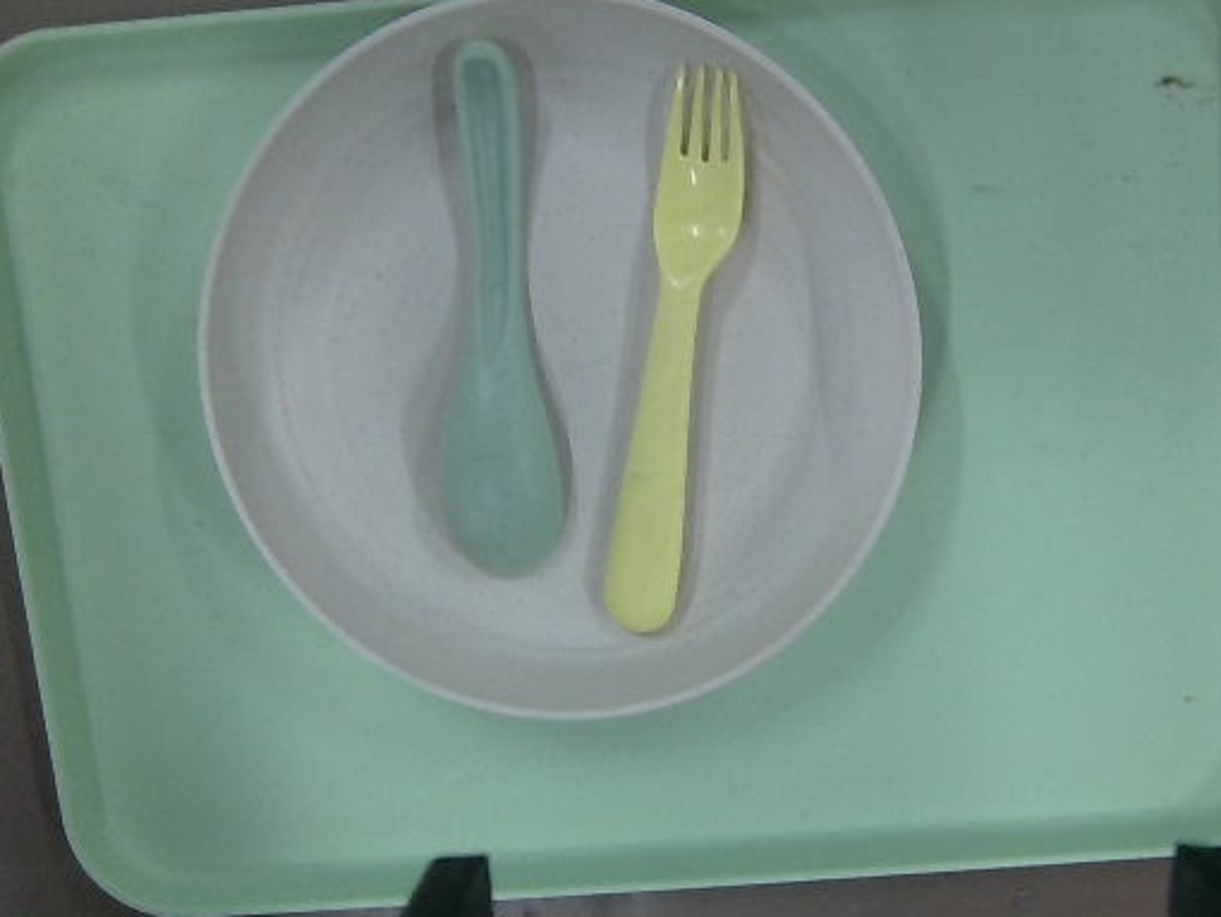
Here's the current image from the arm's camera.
Question: To bring the mint-green tray @ 1049,678 to the plate @ 331,322, should the robot move it toward the left or the right side of the image?
[A] left
[B] right
Answer: [A]

Question: Quick one: the plate @ 331,322 wider than 30 cm?
[A] No
[B] Yes
Answer: [A]

Question: If the mint-green tray @ 1049,678 were picked up and set down at the fork @ 697,211, which way would it have moved across the image: left or right?
[A] right
[B] left
Answer: [B]

Question: Moving the mint-green tray @ 1049,678 horizontally to reach the grey-green spoon @ 501,453: right or left?
[A] right
[B] left
Answer: [B]

Question: Regarding the picture, is the mint-green tray @ 1049,678 down or up from the grey-green spoon @ 501,453?
[A] up
[B] down
Answer: [B]

Question: Image-space vertical direction of the mint-green tray @ 1049,678 relative to the fork @ 697,211: up or down?
[A] up
[B] down
Answer: [B]

Question: In the wrist camera image, which vertical direction is the plate @ 331,322 from the mint-green tray @ 1049,678? Choose down or up.
[A] down
[B] up
Answer: [B]

